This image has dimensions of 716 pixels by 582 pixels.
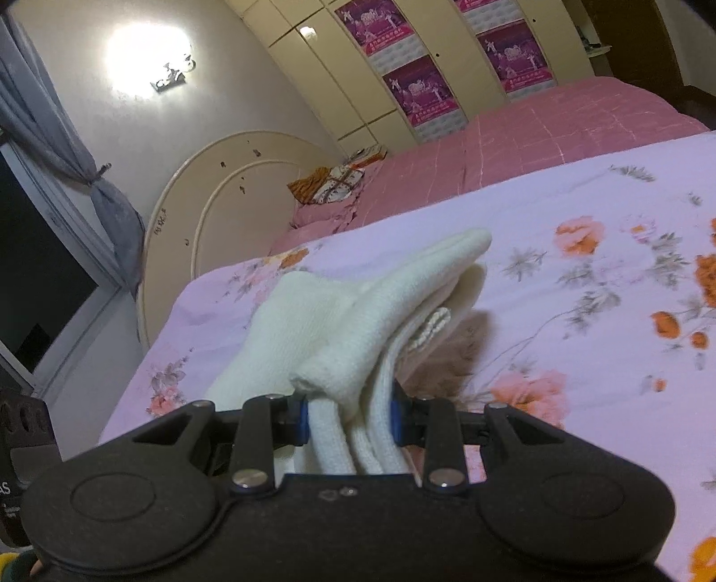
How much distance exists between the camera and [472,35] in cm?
153.8

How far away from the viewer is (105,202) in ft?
2.953

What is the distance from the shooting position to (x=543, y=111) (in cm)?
114.2

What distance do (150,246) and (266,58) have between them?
69.03 inches

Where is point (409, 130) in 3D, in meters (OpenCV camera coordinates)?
(0.410, -1.284, 2.177)

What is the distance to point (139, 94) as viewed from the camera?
108.8 cm

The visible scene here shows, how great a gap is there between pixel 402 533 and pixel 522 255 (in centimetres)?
29.1

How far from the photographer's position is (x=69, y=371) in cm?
79.7

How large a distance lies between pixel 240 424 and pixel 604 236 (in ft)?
1.009

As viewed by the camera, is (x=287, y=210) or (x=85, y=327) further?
(x=287, y=210)

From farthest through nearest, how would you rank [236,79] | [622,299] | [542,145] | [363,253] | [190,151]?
1. [236,79]
2. [190,151]
3. [542,145]
4. [363,253]
5. [622,299]

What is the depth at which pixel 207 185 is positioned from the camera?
4.308 ft

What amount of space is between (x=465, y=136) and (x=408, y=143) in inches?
38.11

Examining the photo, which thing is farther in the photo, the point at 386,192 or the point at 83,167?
the point at 386,192

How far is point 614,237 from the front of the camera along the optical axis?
0.223m

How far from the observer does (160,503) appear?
0.145ft

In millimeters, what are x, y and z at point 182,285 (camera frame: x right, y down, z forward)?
(-647, -82, 1150)

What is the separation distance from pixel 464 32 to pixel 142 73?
1.924 metres

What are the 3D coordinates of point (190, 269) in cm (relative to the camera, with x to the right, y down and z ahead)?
(-63.4, -14.9, 119.4)

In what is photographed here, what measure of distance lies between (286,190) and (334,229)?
20.66 inches

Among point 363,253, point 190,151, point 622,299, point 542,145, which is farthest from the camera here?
point 190,151

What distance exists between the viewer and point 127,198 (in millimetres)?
1051
